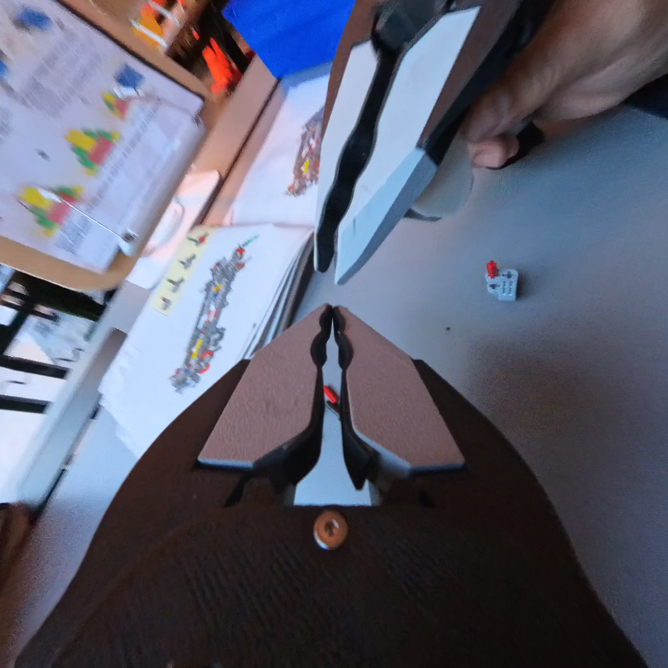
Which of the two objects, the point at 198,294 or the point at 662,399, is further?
the point at 198,294

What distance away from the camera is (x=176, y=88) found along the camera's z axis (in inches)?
15.08

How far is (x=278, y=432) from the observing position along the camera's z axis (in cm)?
7.1

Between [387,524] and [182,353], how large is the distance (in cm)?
28.2

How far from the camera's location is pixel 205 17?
1.605 m

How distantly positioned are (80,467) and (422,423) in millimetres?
440

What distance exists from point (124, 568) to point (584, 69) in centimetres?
20.8

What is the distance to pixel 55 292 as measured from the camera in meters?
1.489

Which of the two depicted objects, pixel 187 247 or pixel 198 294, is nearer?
pixel 198 294

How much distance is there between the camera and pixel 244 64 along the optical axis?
6.352 feet

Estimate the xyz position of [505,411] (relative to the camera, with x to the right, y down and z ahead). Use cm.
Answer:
(8.8, 4.0, 14.5)

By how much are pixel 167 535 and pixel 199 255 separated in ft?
1.060

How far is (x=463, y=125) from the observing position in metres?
0.115

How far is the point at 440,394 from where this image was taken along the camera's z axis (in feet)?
0.271

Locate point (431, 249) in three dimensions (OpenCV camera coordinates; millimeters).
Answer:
(71, -61, 203)

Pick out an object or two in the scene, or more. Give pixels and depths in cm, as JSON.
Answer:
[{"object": "red pin", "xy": [492, 269], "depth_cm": 15.0}]

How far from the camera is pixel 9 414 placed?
2.558 meters
